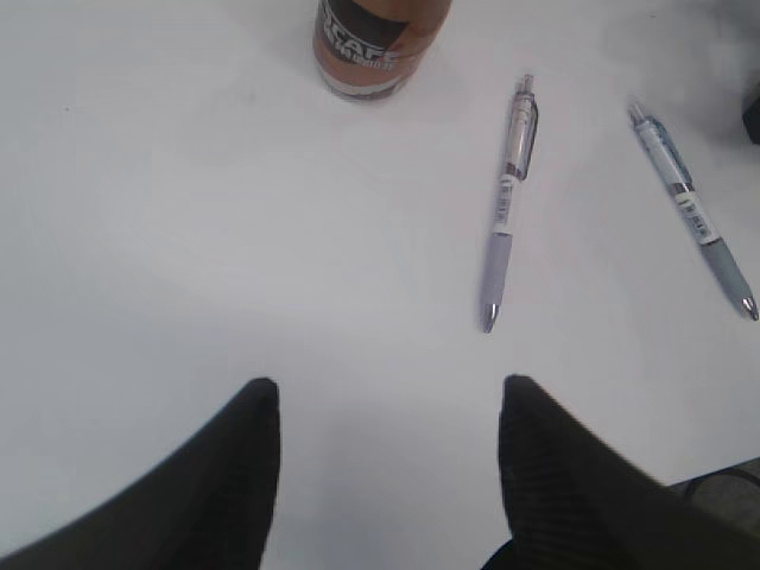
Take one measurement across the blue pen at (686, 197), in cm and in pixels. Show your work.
Actual size ≈ 14.0 cm
Endpoints: (636, 105), (753, 319)
Apparent size = √((753 - 636)² + (319 - 105)²) = 244 px
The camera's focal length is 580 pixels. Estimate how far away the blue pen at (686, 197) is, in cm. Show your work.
Depth = focal length × actual size / apparent size = 580 × 14.0 / 244 = 33.3 cm
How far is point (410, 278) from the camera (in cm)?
30.2
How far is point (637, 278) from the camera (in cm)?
32.9
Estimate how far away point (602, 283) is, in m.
0.33
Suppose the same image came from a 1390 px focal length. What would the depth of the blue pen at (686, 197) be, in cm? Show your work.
Depth = focal length × actual size / apparent size = 1390 × 14.0 / 244 = 79.8 cm
